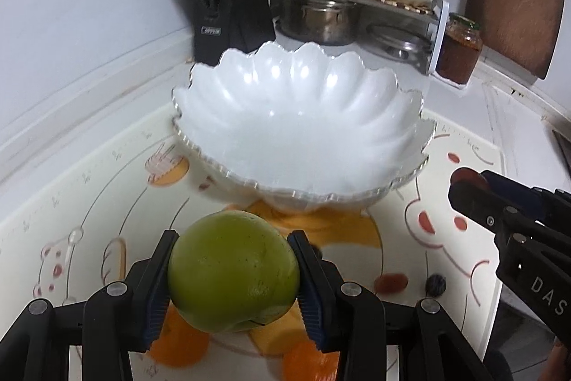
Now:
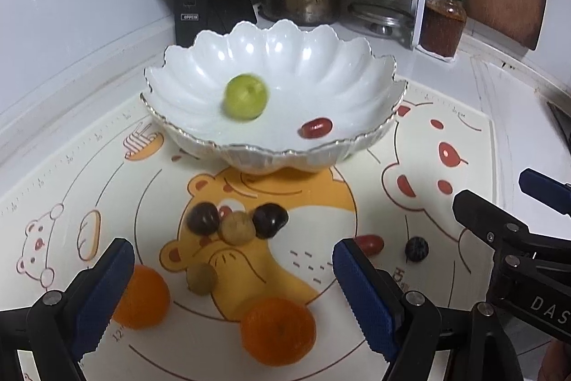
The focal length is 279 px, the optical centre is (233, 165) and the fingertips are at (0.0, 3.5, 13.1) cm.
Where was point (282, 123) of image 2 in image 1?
[309, 154]
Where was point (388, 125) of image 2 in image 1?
[420, 169]
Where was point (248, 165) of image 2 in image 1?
[287, 205]
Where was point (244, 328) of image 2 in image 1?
[286, 363]
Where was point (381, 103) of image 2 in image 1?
[408, 139]
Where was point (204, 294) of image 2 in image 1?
[241, 333]
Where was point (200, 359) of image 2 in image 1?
out of view
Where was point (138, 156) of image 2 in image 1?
[162, 181]
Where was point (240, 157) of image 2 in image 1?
[282, 202]
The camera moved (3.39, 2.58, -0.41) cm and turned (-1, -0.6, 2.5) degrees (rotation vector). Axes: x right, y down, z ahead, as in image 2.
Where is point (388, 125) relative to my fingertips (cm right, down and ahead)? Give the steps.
Match in image 1: (420, 169)
Lens distortion: too large to triangulate
Estimated depth ≈ 19.6 cm
Right of the camera ≈ 12.4 cm
Down from the camera ≈ -3.2 cm
Offset = (right, down, depth) - fingertips = (12.4, -3.2, 19.6) - (0.0, 3.5, 13.1) = (12.4, -6.7, 6.5) cm
Between the fingers? no
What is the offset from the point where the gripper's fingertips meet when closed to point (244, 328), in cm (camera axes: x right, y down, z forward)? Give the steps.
Match in image 1: (286, 363)
Lens distortion: too large to triangulate
Estimated depth ≈ 14.2 cm
Right of the camera ≈ 0.7 cm
Down from the camera ≈ 9.4 cm
Offset = (right, down, depth) - fingertips = (0.7, 9.4, 14.2) - (0.0, 3.5, 13.1) = (0.7, 5.9, 1.1) cm
Between the fingers? no
